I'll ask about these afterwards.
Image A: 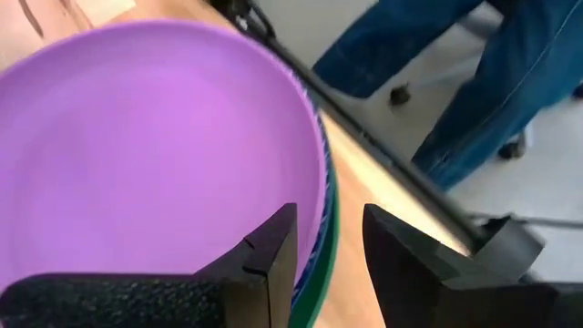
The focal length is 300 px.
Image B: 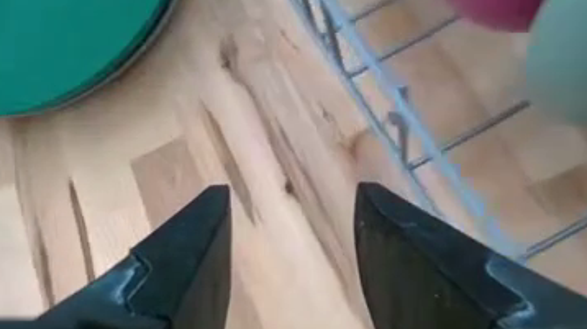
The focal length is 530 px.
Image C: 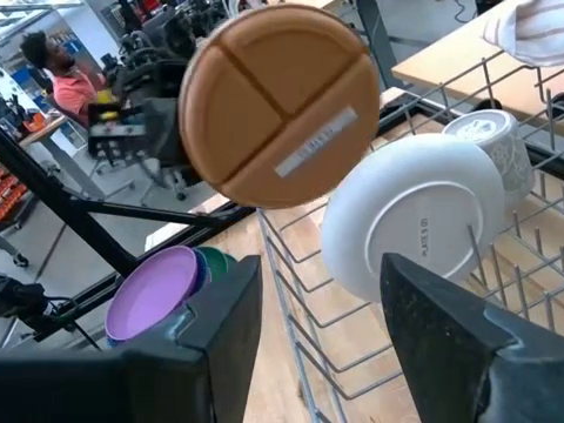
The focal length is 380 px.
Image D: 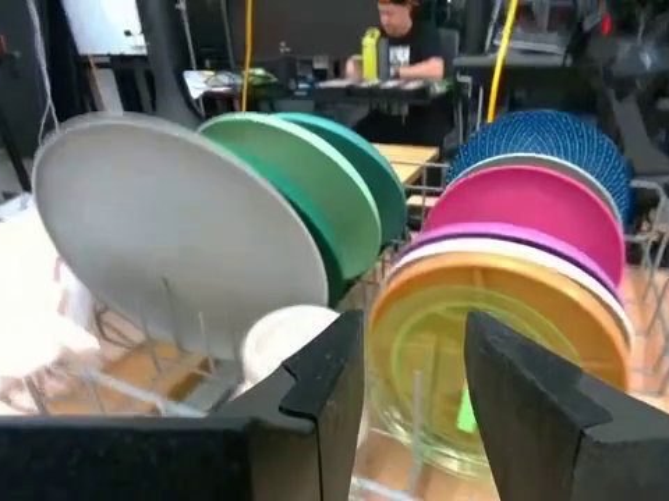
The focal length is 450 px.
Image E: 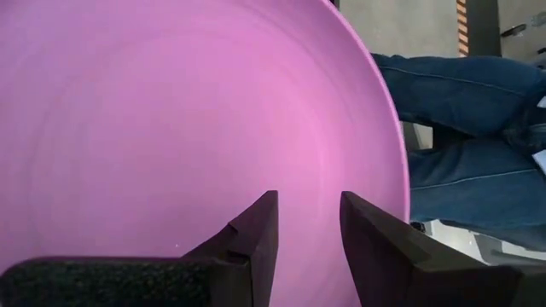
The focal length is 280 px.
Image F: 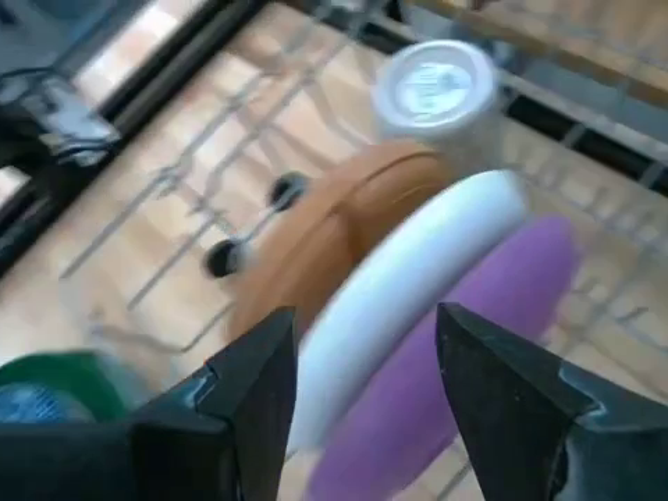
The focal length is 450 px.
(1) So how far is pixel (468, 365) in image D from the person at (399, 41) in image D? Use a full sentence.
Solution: Pixel (468, 365) in image D and the person at (399, 41) in image D sit about 2.592 metres from each other.
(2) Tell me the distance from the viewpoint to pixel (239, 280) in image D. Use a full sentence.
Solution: The depth at pixel (239, 280) in image D is 0.411 metres.
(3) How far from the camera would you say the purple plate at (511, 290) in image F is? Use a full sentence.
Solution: The depth at the purple plate at (511, 290) in image F is 0.191 metres.
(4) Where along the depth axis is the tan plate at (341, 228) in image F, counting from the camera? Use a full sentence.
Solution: The depth at the tan plate at (341, 228) in image F is 0.225 metres.
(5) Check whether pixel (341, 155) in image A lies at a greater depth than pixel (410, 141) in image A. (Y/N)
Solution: N.
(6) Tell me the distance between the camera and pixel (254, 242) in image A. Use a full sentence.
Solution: Looking through the camera, pixel (254, 242) in image A is about 0.073 metres away.
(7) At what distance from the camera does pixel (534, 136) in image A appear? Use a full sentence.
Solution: Looking through the camera, pixel (534, 136) in image A is about 0.934 metres away.
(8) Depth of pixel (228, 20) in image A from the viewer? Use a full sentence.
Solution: Seen from the camera, pixel (228, 20) in image A lies at a depth of 0.268 metres.
